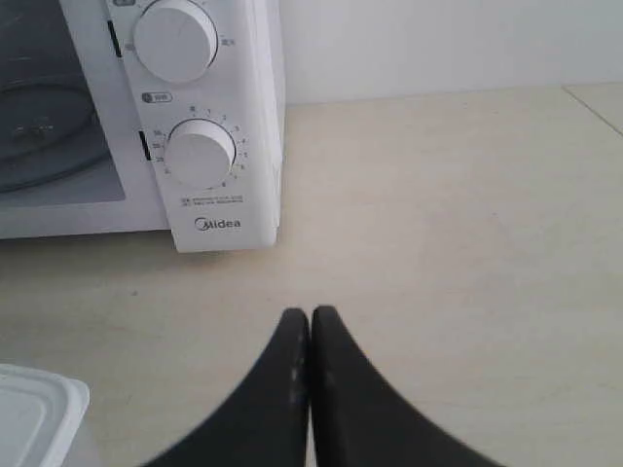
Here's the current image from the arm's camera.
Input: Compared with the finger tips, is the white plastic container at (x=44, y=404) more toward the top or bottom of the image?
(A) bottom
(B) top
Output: A
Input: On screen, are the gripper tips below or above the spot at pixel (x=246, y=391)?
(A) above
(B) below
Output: A
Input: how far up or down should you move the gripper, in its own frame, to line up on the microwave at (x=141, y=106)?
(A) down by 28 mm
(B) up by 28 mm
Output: B
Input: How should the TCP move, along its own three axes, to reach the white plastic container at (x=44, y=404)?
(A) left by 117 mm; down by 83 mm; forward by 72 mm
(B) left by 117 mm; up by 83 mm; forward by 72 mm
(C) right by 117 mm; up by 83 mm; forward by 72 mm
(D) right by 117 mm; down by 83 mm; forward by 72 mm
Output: A
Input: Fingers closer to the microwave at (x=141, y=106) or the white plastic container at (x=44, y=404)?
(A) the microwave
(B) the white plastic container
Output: B
